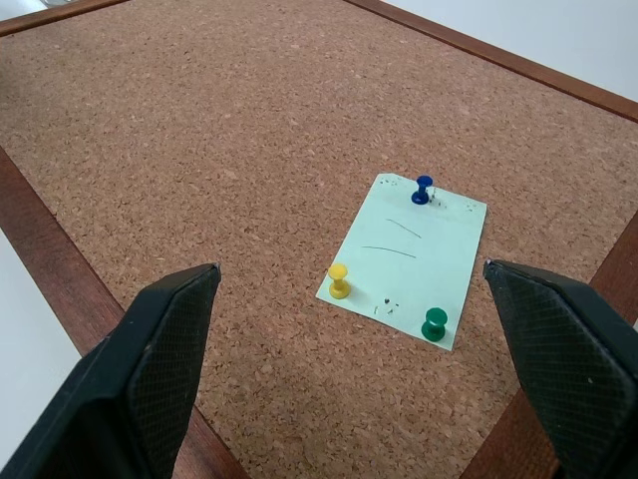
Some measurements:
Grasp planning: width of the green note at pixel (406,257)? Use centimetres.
Roughly 5.0 cm

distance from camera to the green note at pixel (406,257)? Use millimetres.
Roughly 153 mm

